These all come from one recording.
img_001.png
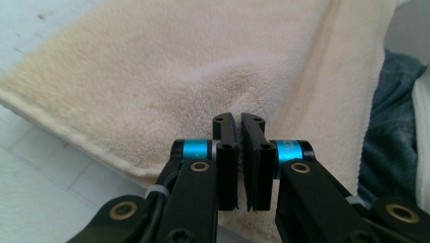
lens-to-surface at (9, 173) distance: 12 cm
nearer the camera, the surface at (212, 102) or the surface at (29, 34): the surface at (212, 102)
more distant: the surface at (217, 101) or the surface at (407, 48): the surface at (407, 48)
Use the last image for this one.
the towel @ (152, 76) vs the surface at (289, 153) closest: the surface at (289, 153)
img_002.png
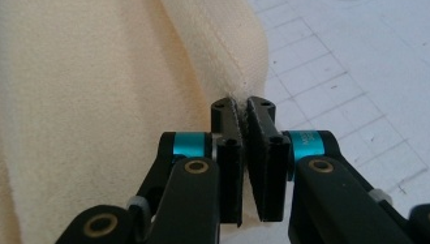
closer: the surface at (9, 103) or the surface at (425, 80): the surface at (9, 103)
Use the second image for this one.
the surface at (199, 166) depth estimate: 7 cm
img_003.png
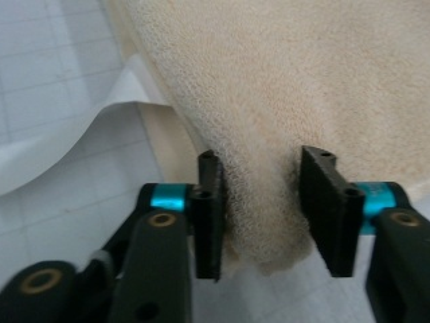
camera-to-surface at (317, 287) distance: 11 cm
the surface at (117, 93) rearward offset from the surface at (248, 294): 2 cm
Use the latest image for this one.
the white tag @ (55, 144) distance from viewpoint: 12 cm
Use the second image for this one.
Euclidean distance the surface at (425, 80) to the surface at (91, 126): 23 cm
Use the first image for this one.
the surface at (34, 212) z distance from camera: 11 cm
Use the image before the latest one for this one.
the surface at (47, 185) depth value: 15 cm
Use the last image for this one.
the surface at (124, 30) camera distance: 14 cm
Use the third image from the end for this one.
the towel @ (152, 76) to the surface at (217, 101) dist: 5 cm
